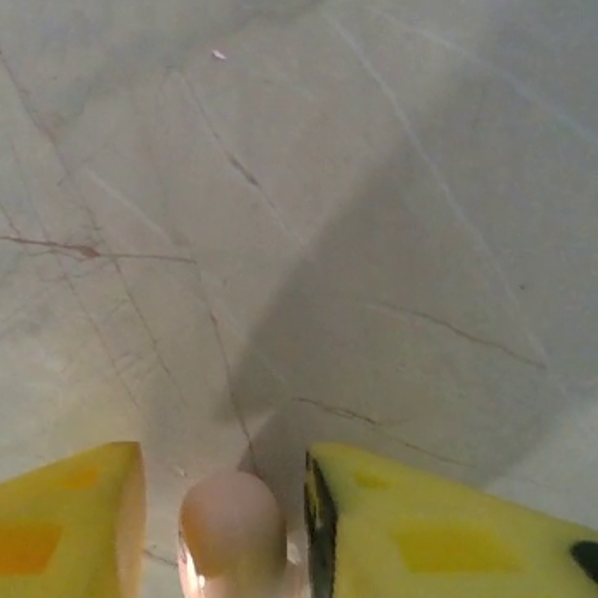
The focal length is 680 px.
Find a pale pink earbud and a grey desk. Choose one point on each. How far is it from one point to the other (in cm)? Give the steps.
Pale pink earbud: pixel (232, 552), depth ≈ 8.8 cm
Grey desk: pixel (188, 67), depth ≈ 8.3 cm
Gap across the image ≈ 6.2 cm
Depth gap = 8.8 − 8.3 = 0.5 cm
Straight-line distance = √(gap across the image² + depth gap²) = √(6.2² + 0.5²) = 6.2 cm
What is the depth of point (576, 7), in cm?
7.7
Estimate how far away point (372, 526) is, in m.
0.07
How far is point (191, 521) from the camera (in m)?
0.09
